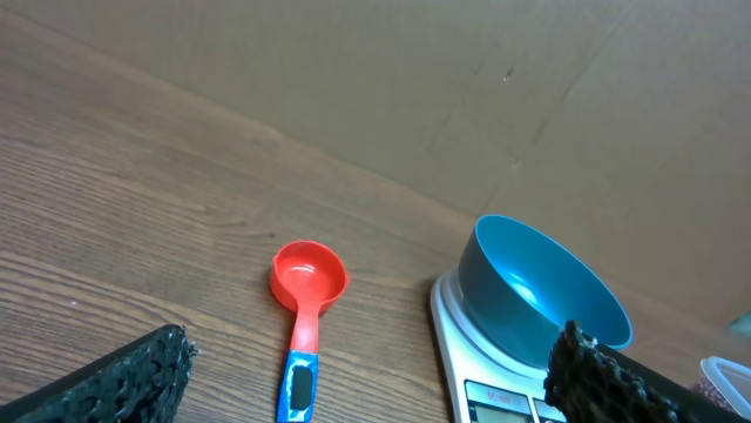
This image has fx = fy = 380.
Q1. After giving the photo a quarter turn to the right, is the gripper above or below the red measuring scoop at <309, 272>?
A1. below

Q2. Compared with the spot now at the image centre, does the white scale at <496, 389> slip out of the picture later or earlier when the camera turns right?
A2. later

